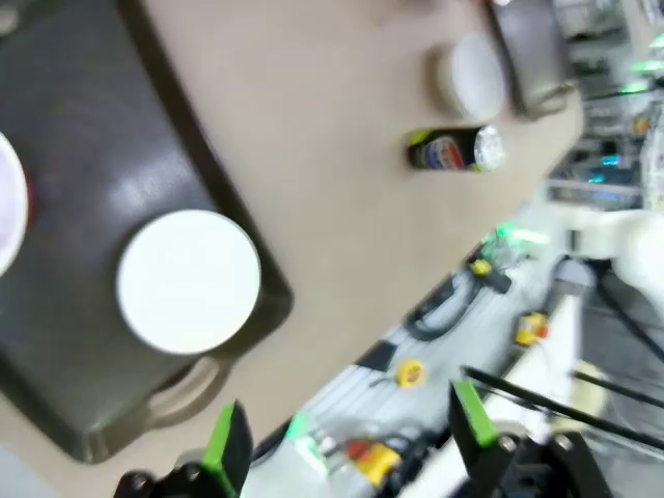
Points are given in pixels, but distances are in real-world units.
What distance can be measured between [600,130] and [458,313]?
204.8 centimetres

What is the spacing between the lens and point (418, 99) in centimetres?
43.6

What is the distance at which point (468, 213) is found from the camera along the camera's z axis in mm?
532

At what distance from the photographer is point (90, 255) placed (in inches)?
10.70

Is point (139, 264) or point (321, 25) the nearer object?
point (139, 264)

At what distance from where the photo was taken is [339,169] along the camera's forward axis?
1.296ft

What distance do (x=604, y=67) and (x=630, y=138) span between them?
0.463 meters

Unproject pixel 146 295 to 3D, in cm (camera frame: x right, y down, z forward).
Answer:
(-13.7, 3.0, 25.6)

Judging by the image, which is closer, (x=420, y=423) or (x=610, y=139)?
(x=420, y=423)

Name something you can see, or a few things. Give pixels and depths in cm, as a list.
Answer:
- white bowl (188,281): 27.6 cm

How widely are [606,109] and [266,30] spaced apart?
2.374 meters

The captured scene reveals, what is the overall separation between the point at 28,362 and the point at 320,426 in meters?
0.513

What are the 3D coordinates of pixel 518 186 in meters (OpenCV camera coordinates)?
(0.329, -0.121, 0.601)

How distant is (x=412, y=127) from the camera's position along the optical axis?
44.0 cm

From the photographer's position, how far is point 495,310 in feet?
2.943

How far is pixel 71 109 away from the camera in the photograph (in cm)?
23.8

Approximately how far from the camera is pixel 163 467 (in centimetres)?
33.6

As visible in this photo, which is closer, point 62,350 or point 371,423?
point 62,350
